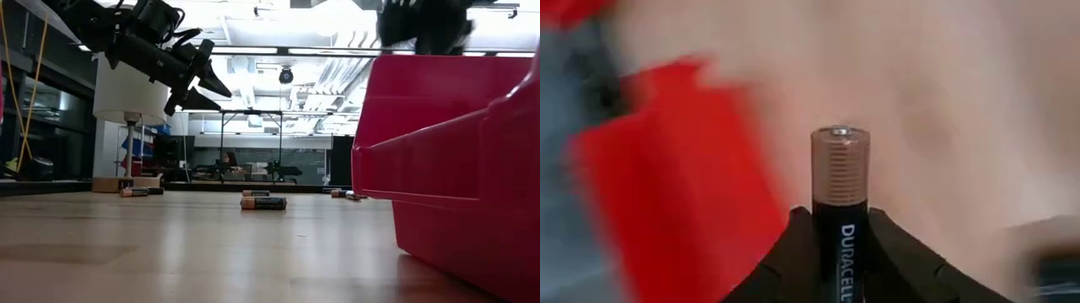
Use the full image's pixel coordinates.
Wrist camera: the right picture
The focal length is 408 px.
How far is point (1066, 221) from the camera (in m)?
0.221
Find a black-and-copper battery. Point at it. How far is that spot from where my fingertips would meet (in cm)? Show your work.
Where the fingertips would meet: at (847, 229), depth ~ 10.9 cm
Black-and-copper battery: at (839, 205), depth ~ 9.1 cm
Forward = object depth - fingertip depth = 9.1 - 10.9 = -1.8 cm
Right of the fingertips ~ -0.4 cm
Down from the fingertips ~ -0.9 cm
Straight-line distance = sqrt(forward**2 + right**2 + down**2) = sqrt((-1.8)**2 + (-0.4)**2 + (-0.9)**2) = 2.1 cm
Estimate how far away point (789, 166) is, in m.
0.321
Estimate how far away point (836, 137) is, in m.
0.090
